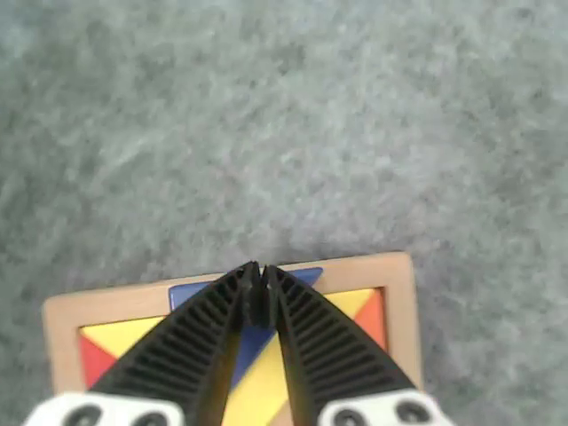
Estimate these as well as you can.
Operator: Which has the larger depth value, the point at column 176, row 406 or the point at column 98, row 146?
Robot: The point at column 98, row 146
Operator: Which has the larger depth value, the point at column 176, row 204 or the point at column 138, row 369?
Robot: The point at column 176, row 204
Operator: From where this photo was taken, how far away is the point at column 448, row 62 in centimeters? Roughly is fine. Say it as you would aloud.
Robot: Thirteen centimetres
